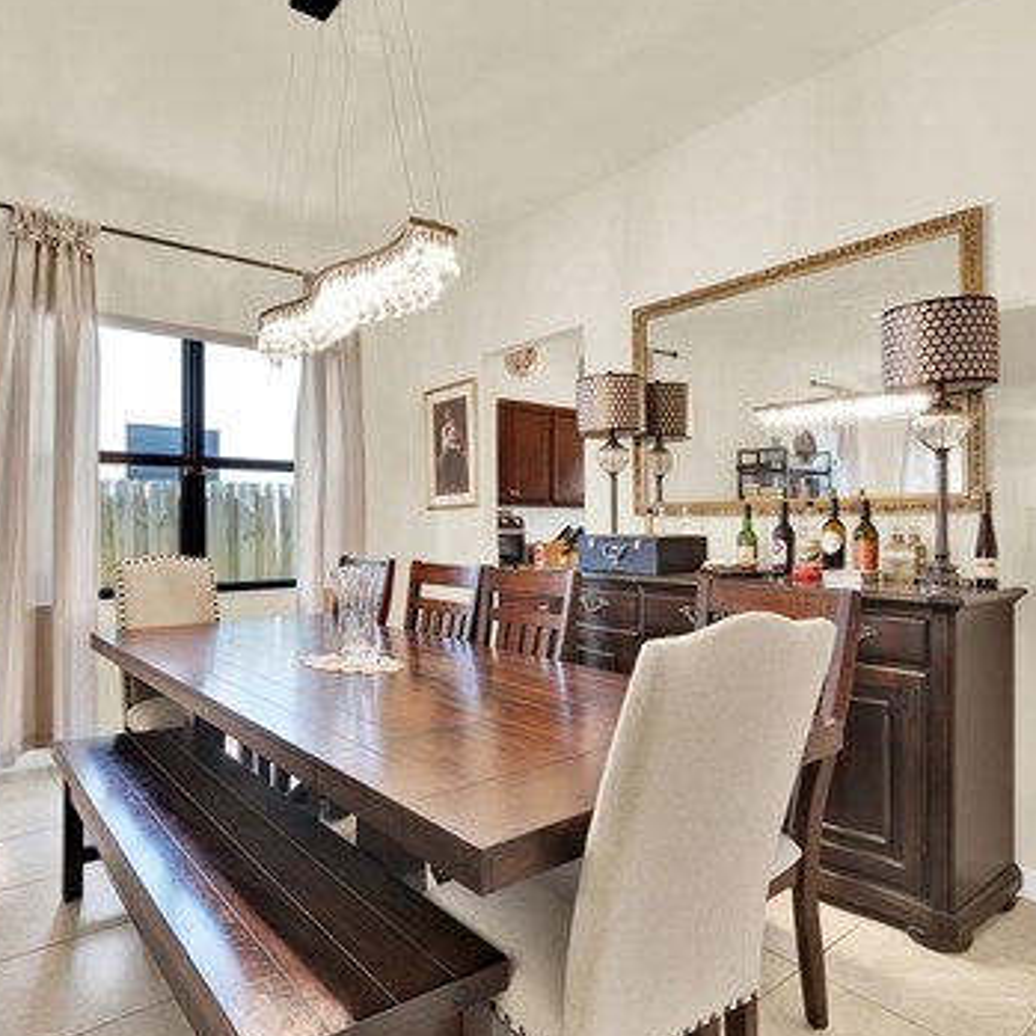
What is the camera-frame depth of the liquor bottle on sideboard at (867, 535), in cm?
251.4
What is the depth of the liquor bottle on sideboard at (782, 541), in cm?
270.9
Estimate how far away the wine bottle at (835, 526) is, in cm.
258.2
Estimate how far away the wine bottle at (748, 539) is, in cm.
279.5
